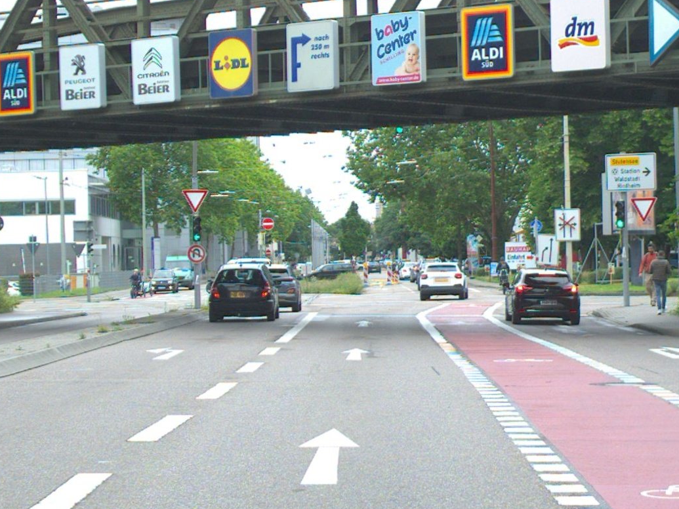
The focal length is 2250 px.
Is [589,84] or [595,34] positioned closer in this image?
[595,34]

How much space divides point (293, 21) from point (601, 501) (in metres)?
36.6

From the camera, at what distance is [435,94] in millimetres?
50305

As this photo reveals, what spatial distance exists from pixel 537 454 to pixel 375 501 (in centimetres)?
348

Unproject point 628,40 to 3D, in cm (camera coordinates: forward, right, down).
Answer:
(4426, 569, -419)

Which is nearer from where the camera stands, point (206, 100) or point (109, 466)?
point (109, 466)

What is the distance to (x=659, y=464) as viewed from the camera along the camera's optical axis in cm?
1636

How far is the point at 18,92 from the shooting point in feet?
177

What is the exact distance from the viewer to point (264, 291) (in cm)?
5932

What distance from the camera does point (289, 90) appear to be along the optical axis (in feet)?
162

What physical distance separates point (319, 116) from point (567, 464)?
4038 centimetres

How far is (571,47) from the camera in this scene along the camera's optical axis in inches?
1760

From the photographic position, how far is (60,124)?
57441mm

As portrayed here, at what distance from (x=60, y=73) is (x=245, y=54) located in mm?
5805

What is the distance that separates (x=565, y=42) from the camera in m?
46.3

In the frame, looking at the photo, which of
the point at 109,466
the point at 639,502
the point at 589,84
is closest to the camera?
the point at 639,502

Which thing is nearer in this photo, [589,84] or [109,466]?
[109,466]

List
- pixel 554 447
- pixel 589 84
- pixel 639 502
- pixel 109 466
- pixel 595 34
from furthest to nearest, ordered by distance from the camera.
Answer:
pixel 589 84, pixel 595 34, pixel 554 447, pixel 109 466, pixel 639 502

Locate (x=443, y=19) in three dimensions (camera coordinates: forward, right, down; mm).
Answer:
(46865, 2163, -4870)

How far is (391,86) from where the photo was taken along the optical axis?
47.8 m

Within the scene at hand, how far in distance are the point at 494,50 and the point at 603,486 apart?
3174 cm

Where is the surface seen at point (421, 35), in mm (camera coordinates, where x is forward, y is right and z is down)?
(46977, 1718, -4531)

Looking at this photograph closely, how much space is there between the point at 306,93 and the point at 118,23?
5869 millimetres
